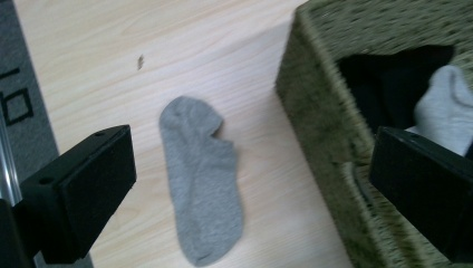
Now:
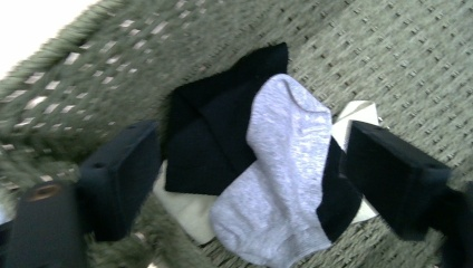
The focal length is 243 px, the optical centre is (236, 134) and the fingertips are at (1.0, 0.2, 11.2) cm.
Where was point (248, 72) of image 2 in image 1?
[413, 60]
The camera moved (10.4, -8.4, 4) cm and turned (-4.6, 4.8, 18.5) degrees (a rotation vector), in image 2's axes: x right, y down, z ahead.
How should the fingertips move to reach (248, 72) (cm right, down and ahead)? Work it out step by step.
Match in image 1: (413, 60)
Lens distortion: small
Corrected for the turn = (413, 60) rotated by (4.6, -4.8, -18.5) degrees = (355, -6)
Shift in x = 355 - 248 = 107 px
Pixels from centre = 355 - 236 = 119 px
Depth = (focal length * move right - pixels from centre * move ahead) / shift = (243 * 10.4 - 119 * 4) / 107 = (2527.2 - 476) / 107 = 2051.2 / 107 = 19.2 cm
Right of the camera = (x - centre x) * depth / focal length = (248 - 236) * 19.2 / 243 = 0.9 cm
Down from the camera = (y - centre y) * depth / focal length = (72 - 134) * 19.2 / 243 = -4.9 cm
From the fingertips = (right, down, depth) - fingertips = (0.9, -4.9, 19.2) - (1.0, 0.2, 11.2) = (-0.1, -5.1, 8.0) cm
Between the fingers? no
